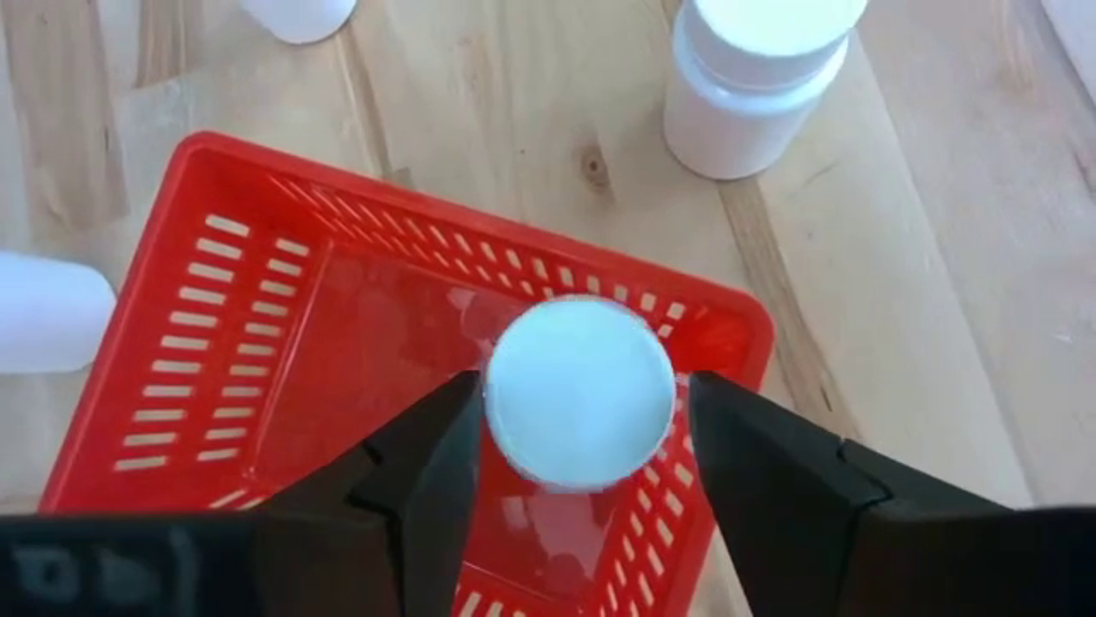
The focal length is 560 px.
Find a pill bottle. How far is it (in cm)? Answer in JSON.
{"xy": [579, 393], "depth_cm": 10.2}
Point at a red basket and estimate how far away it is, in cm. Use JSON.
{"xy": [225, 293], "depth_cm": 16.3}
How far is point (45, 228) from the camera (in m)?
0.21
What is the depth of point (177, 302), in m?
0.15
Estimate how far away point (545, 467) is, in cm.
10.0
